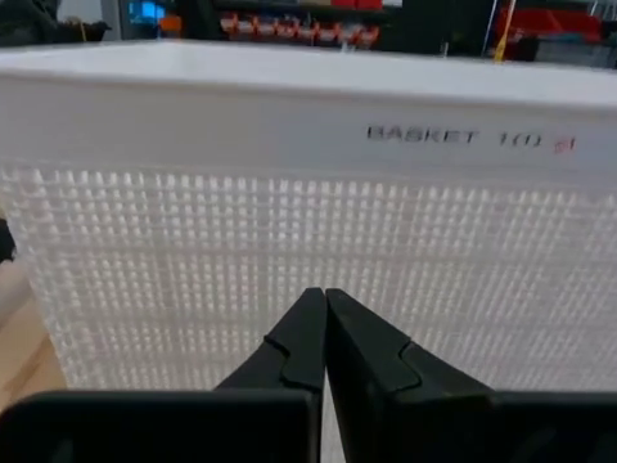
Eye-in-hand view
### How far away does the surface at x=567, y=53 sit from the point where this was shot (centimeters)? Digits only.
210.4

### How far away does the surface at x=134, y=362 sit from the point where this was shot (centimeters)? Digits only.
13.1

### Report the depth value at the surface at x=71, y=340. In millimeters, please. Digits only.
125

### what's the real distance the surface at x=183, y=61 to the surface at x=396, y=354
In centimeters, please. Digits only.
33.3

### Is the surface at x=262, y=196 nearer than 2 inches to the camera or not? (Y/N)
N.

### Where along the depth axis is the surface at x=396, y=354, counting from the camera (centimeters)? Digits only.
6.9

